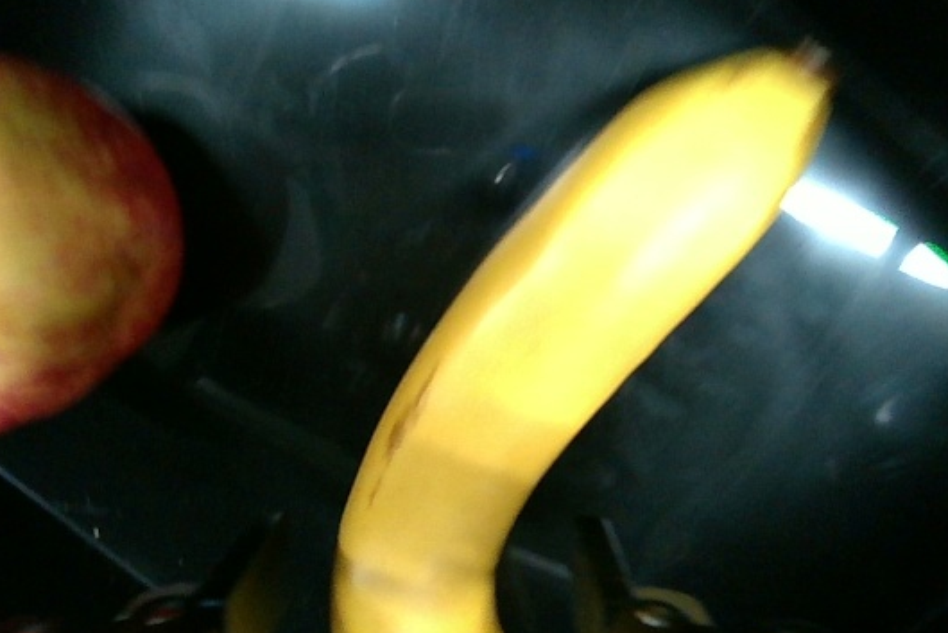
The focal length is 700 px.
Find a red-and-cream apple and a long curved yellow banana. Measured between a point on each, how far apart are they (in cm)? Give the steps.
Red-and-cream apple: at (8, 244), depth ≈ 11.4 cm
Long curved yellow banana: at (538, 416), depth ≈ 12.8 cm
Gap in the image plane ≈ 9.4 cm
Depth gap = 12.8 − 11.4 = 1.4 cm
Straight-line distance = √(gap in the image plane² + depth gap²) = √(9.4² + 1.4²) = 9.5 cm
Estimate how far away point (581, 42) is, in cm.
14.7
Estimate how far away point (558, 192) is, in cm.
12.6
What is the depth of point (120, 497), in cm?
19.1
